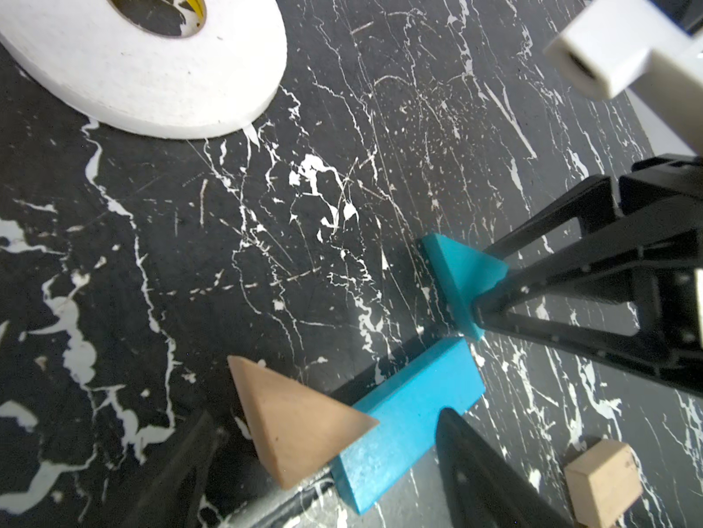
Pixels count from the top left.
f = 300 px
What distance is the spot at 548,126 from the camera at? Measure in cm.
31.5
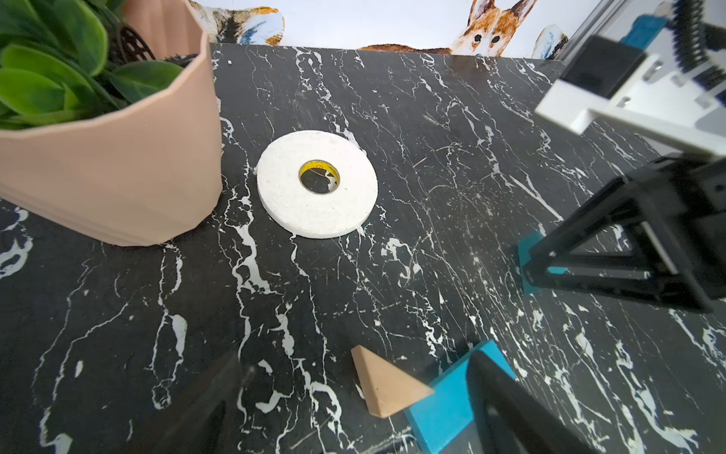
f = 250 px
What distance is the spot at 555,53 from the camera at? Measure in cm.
58.8
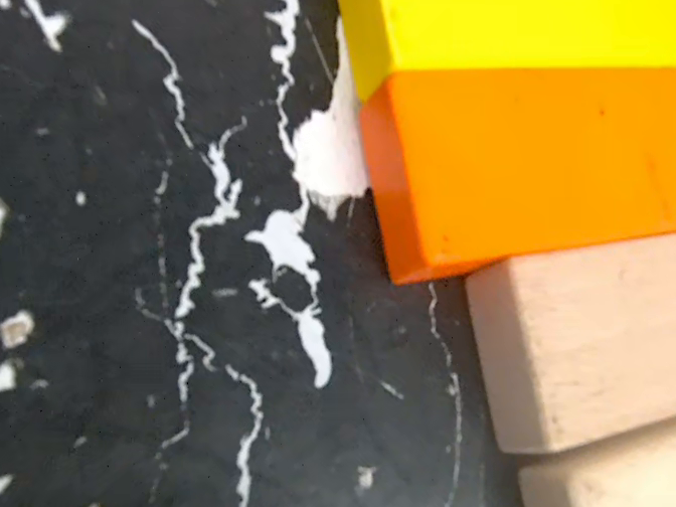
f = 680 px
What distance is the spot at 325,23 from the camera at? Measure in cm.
11.9
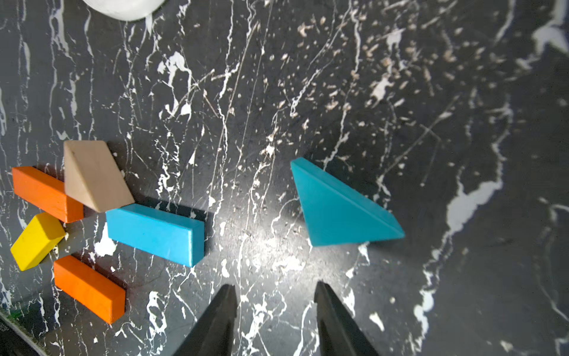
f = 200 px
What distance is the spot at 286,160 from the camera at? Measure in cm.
12.7
